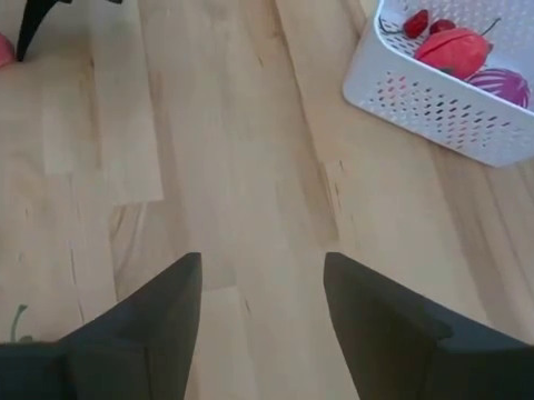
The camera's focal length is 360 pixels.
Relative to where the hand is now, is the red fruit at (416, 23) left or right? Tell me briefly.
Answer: Easy: right.
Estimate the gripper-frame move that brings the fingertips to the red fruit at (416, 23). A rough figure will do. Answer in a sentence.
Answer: Shift 7 inches to the right, 4 inches up and 12 inches forward.
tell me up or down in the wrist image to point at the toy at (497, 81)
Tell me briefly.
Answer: I'd say up.
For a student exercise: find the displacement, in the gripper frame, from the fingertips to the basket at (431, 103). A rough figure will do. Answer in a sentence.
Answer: You'd move 6 inches to the right, 1 inch up and 8 inches forward.
